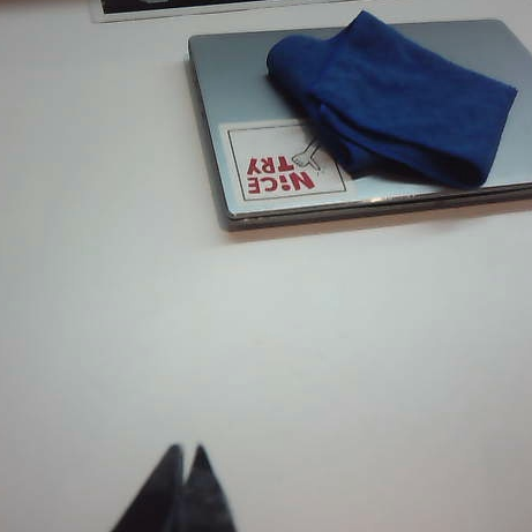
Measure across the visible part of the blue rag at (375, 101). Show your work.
Physical span ≈ 20.2 cm
Endpoints: (272, 48), (492, 161)
Apparent span = √((492 − 272)² + (161 − 48)²) = 247 px
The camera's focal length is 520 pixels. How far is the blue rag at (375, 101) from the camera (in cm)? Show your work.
Depth = focal length × physical span / apparent span = 520 × 20.2 / 247 = 42.5 cm
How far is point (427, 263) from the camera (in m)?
0.372
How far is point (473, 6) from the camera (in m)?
0.605
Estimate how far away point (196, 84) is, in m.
0.464
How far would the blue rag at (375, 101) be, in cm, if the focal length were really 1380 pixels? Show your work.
Depth = focal length × physical span / apparent span = 1380 × 20.2 / 247 = 112.9 cm
